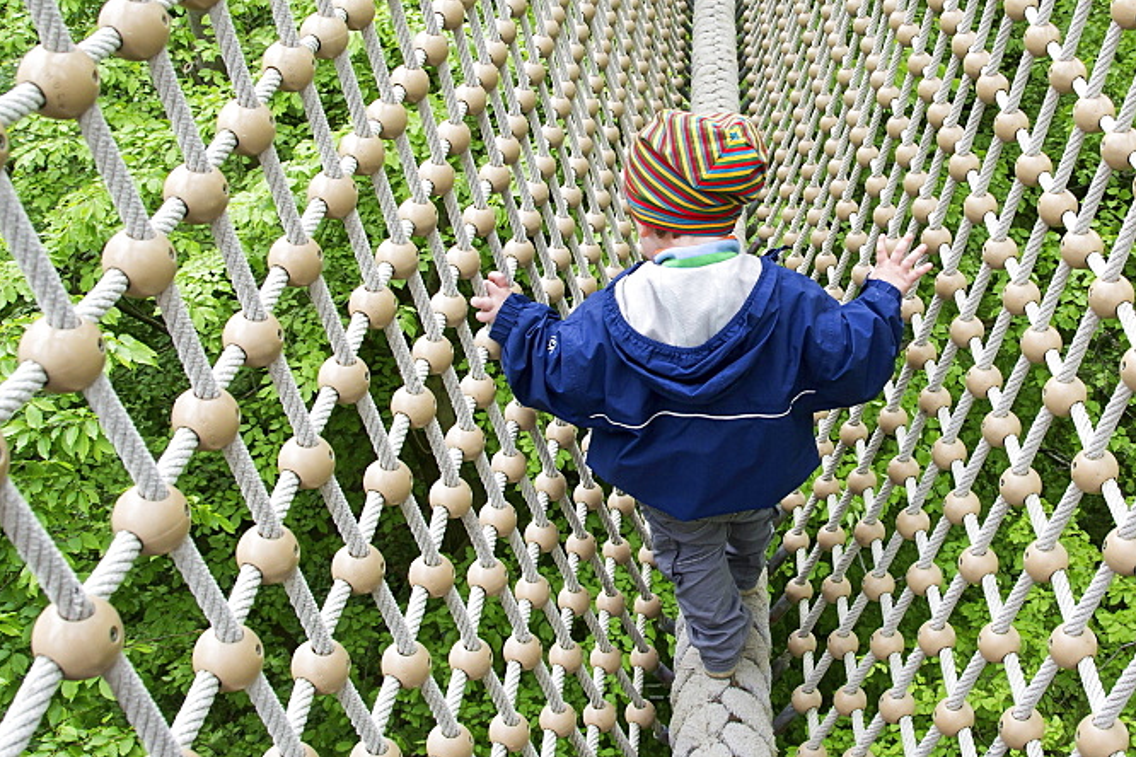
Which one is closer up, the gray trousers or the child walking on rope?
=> The child walking on rope
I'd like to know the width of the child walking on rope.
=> Approx. 0.52 m
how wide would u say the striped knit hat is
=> Approx. 0.18 m
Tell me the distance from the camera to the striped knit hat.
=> Approx. 1.82 m
